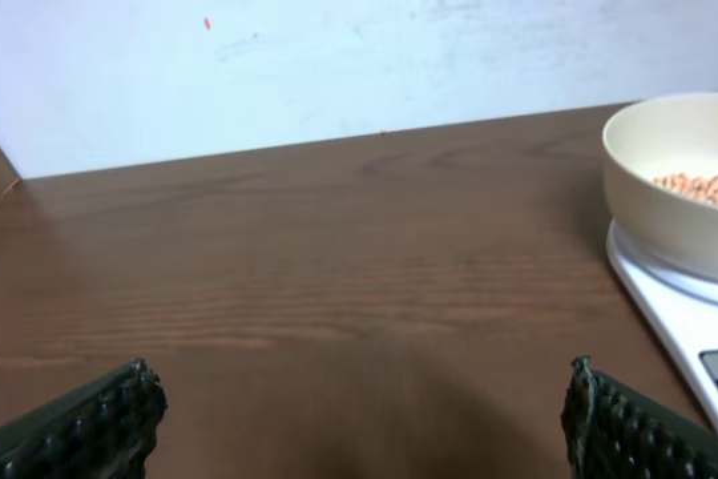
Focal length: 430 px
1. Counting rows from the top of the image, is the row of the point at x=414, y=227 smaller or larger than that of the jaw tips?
smaller
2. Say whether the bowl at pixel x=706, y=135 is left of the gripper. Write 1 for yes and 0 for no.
0
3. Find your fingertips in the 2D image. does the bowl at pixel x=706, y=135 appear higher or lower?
higher
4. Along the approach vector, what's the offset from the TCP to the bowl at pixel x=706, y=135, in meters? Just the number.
0.257
